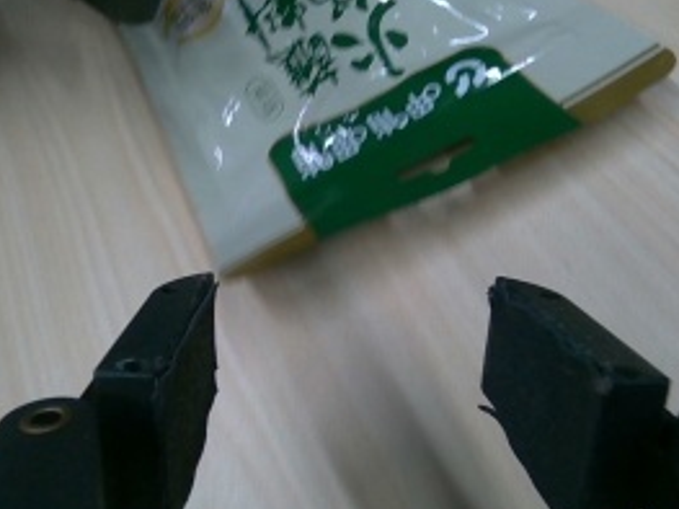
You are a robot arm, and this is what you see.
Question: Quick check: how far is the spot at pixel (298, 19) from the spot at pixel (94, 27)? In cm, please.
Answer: about 9.8 centimetres

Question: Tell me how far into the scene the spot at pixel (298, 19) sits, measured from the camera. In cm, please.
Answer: about 18.8 centimetres

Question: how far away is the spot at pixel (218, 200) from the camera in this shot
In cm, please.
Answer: about 17.0 centimetres

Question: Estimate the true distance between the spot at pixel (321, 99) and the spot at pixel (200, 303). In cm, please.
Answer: about 10.4 centimetres

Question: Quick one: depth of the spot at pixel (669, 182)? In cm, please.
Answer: about 15.1 centimetres

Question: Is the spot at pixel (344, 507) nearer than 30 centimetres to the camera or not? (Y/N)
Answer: Y

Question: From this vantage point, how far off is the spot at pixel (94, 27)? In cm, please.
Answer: about 22.8 centimetres

